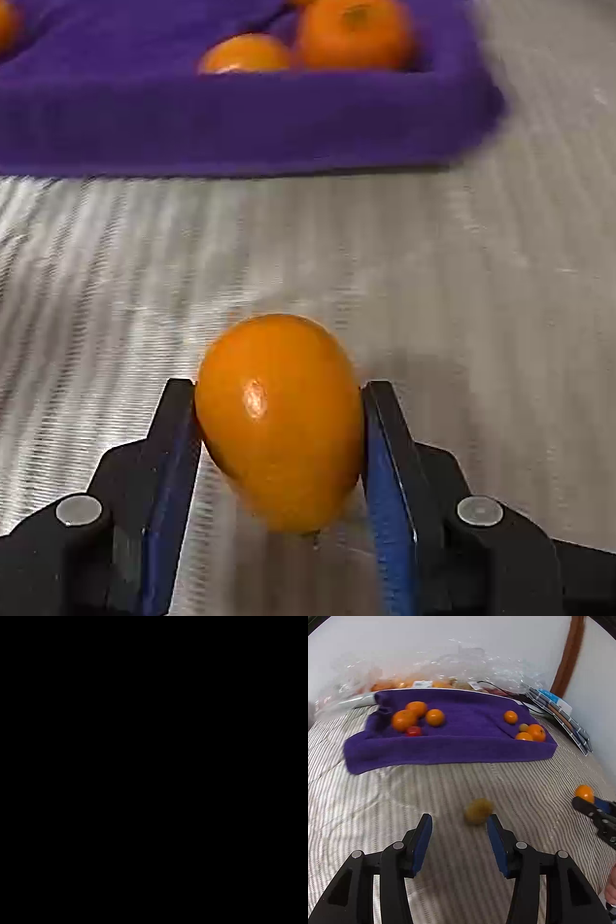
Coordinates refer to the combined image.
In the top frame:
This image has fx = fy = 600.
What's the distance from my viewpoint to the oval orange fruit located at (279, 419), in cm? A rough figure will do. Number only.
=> 10
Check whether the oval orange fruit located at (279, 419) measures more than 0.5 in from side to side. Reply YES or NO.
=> YES
